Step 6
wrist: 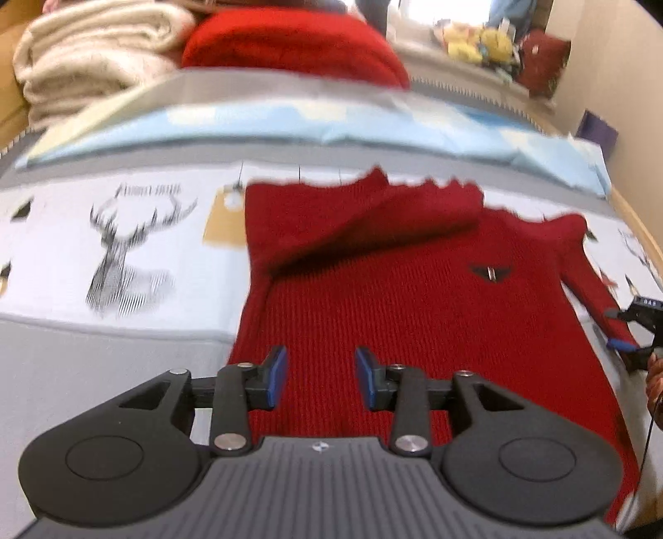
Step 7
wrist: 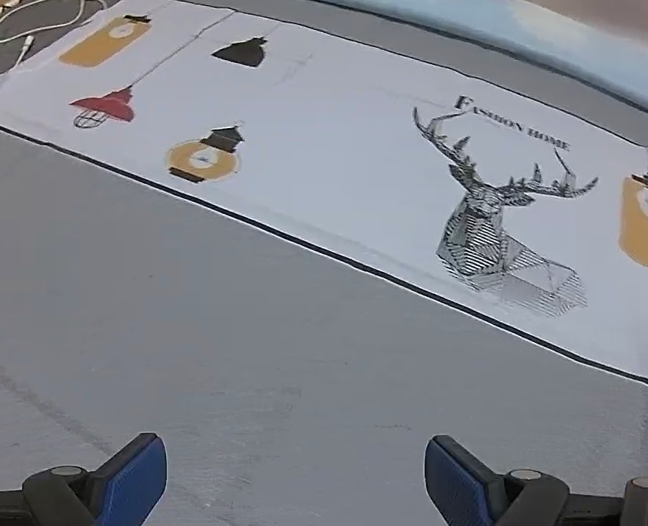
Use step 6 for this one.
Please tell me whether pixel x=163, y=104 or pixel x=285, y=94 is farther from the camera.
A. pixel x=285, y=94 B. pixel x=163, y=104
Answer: A
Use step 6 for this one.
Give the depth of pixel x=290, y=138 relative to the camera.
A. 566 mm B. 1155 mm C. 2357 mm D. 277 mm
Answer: A
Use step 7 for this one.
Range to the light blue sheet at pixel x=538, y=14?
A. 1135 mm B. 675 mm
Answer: B
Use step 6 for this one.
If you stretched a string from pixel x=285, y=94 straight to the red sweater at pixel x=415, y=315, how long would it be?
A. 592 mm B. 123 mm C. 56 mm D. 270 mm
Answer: A
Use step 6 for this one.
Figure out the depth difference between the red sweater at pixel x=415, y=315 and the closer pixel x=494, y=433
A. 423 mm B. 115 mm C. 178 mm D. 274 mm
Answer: D
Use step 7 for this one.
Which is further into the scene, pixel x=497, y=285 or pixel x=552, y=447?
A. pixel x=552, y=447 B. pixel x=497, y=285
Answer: B
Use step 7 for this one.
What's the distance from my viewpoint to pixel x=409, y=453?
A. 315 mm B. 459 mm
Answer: A
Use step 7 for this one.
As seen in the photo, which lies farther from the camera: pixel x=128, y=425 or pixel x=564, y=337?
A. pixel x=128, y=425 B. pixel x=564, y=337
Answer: B
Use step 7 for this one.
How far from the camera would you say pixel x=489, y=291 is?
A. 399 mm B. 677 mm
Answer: A
